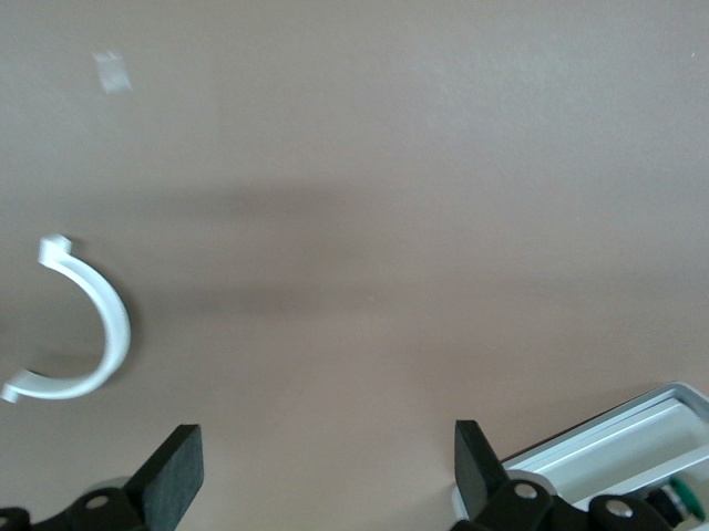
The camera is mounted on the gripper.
Q: What lateral correction lines the TCP up with the white curved strip?
A: 286 millimeters left
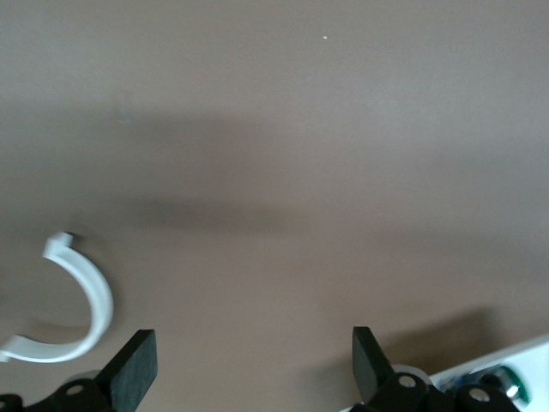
Q: What lateral correction lines the TCP up with the white curved strip?
A: 316 millimeters left
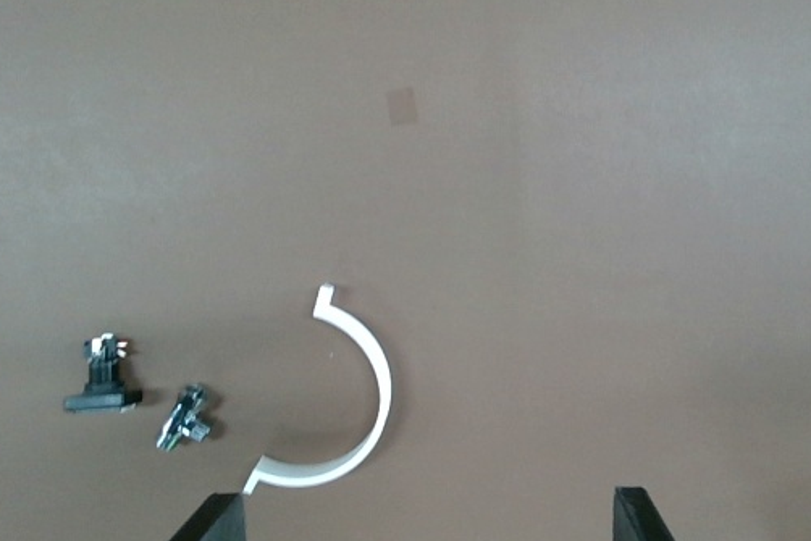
Q: What lateral correction lines the TCP up with the white curved strip?
A: 153 millimeters left
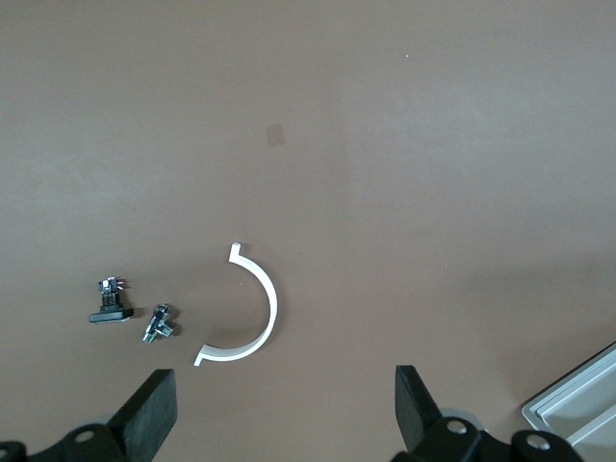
Q: What lateral correction lines the TCP up with the white curved strip?
A: 136 millimeters left
